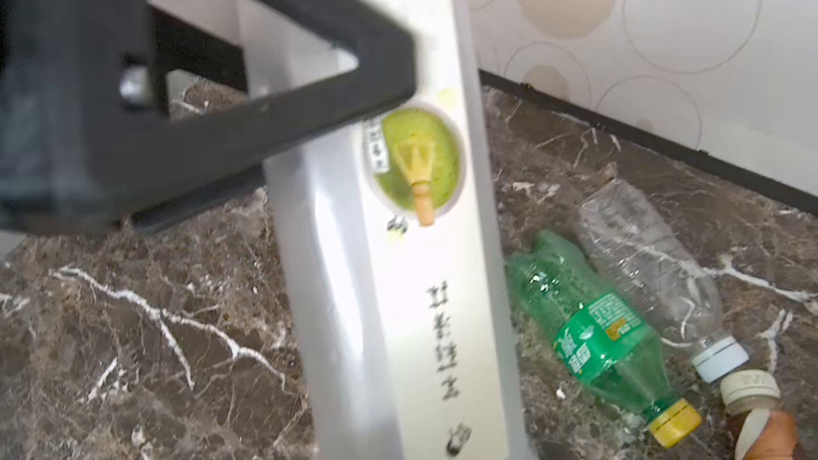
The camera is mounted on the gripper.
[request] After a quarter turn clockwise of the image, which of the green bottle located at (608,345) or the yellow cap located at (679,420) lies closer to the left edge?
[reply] the yellow cap
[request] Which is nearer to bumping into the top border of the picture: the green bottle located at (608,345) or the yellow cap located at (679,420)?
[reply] the green bottle
